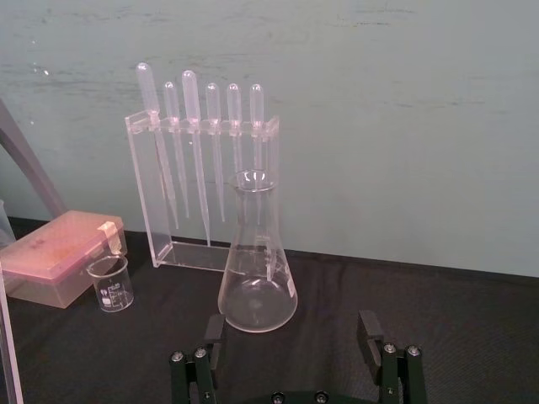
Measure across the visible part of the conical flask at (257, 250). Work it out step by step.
Physical size ~ 16.1 cm
Edge pixels: (257, 170), (257, 332)
Apparent size = 332 - 170 = 162 px
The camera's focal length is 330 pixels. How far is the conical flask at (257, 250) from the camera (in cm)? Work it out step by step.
Depth = focal length * physical size / apparent size = 330 * 16.1 / 162 = 32.8 cm
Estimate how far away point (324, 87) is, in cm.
58.7
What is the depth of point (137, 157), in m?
0.362
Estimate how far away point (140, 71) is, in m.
0.328
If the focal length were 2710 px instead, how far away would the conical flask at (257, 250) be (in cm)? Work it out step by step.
Depth = focal length * physical size / apparent size = 2710 * 16.1 / 162 = 269.3 cm
